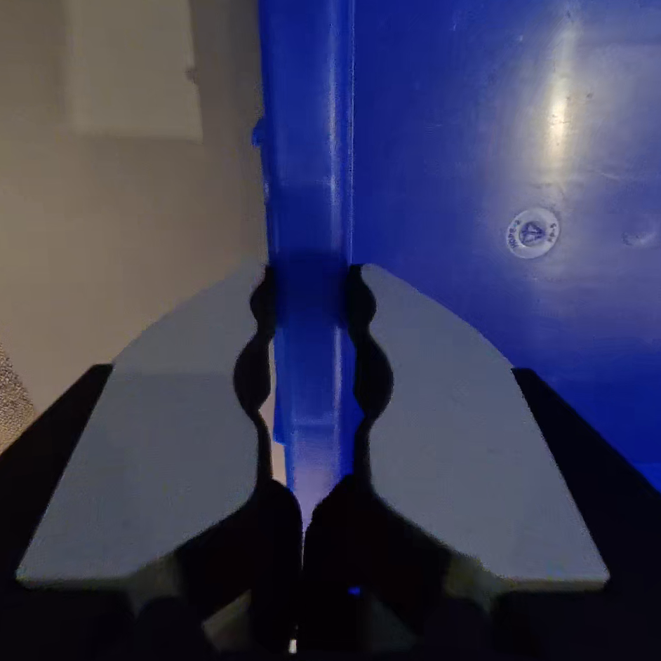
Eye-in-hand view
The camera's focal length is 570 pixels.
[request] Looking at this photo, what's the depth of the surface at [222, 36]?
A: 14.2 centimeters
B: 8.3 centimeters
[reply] A
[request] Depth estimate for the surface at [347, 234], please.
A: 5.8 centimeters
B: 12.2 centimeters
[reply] B
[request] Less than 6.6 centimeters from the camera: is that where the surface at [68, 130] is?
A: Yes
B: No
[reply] B
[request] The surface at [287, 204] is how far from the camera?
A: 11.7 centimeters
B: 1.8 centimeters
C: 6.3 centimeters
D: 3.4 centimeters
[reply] A
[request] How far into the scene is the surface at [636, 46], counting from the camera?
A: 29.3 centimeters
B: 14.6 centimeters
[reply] B
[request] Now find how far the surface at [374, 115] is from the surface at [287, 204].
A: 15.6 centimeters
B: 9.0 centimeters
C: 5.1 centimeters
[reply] C
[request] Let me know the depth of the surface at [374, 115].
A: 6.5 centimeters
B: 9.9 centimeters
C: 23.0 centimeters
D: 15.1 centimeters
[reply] D
